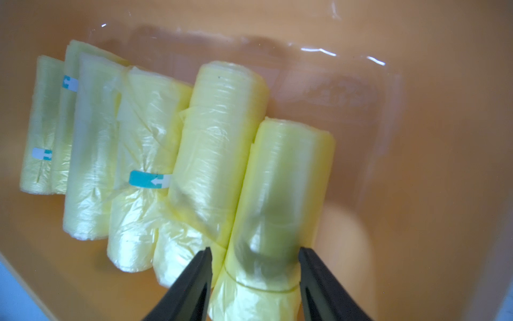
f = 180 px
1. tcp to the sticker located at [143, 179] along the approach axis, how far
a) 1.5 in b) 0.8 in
a
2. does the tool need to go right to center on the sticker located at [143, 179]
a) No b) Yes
a
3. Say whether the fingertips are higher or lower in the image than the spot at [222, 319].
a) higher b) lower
a
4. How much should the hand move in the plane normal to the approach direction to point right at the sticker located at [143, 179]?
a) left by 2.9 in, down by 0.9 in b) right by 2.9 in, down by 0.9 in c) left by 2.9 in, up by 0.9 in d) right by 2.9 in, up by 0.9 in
c
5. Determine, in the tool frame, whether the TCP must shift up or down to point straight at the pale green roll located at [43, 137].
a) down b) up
b
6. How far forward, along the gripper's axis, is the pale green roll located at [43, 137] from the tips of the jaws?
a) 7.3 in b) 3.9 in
b
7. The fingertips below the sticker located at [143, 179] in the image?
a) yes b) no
a
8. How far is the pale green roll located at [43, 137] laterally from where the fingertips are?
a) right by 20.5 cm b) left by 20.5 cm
b
